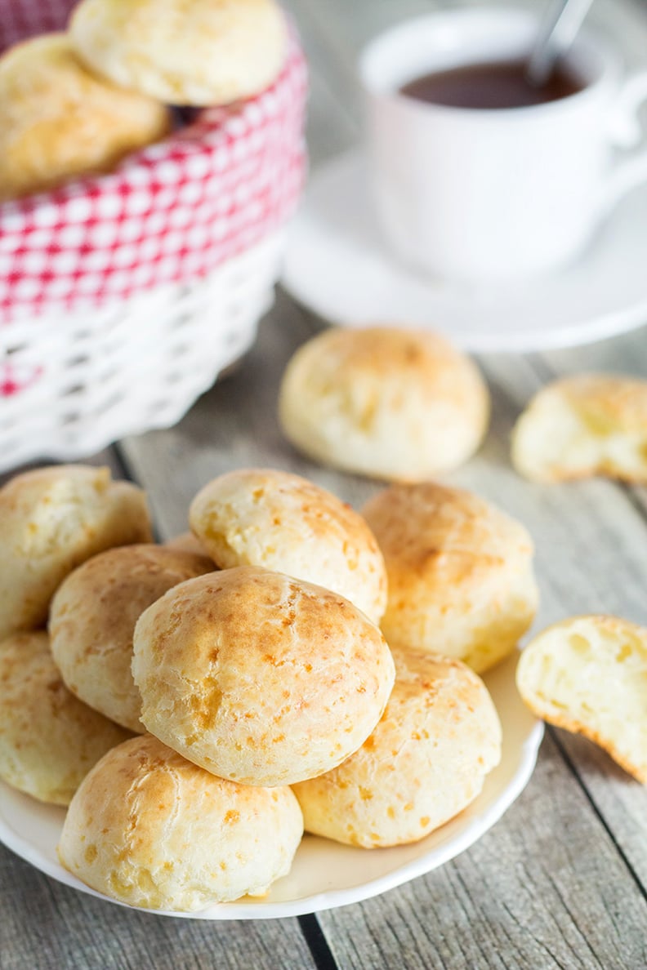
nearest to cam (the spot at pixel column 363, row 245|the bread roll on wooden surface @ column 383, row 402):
the bread roll on wooden surface @ column 383, row 402
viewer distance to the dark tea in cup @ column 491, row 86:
54 centimeters
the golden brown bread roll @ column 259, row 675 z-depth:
32 centimeters
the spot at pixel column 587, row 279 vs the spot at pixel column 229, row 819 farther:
the spot at pixel column 587, row 279
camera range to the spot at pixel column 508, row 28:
55 centimeters
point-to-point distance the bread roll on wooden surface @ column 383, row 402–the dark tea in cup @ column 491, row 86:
13 centimeters
